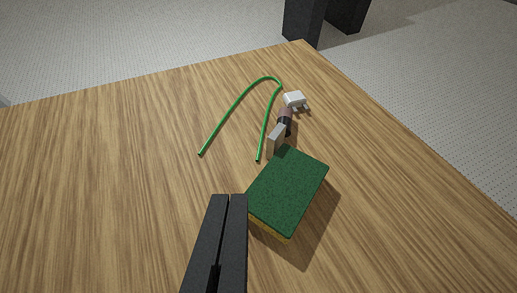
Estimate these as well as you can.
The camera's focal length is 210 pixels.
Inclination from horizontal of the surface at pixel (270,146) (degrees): 90
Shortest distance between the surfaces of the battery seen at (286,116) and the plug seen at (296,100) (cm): 0.6
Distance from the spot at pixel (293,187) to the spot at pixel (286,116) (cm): 13.1
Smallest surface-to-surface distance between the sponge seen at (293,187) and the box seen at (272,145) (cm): 0.5
